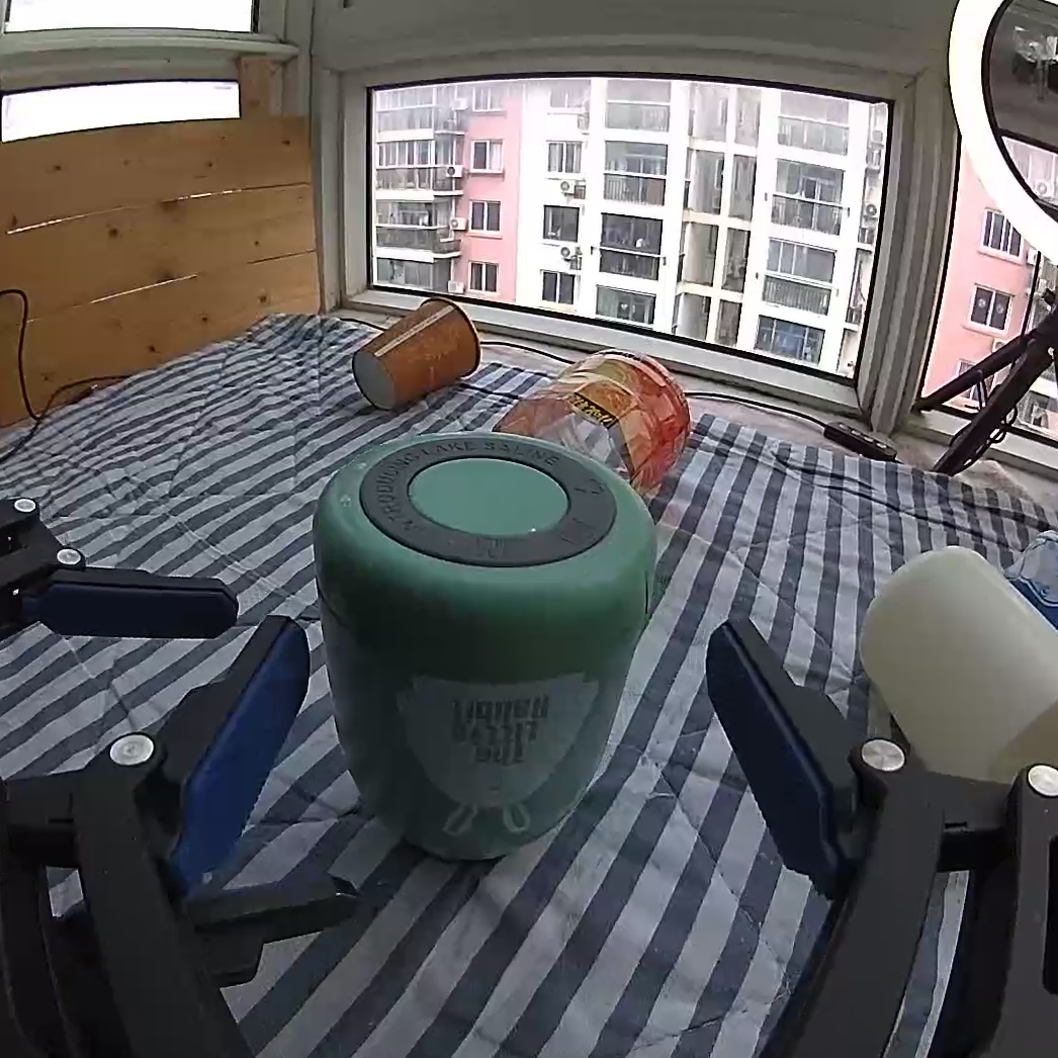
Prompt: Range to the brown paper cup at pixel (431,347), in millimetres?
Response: Approximately 464 millimetres.

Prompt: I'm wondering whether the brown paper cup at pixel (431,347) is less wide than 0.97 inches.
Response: No

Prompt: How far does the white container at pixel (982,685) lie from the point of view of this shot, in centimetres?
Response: Approximately 14.9 centimetres.

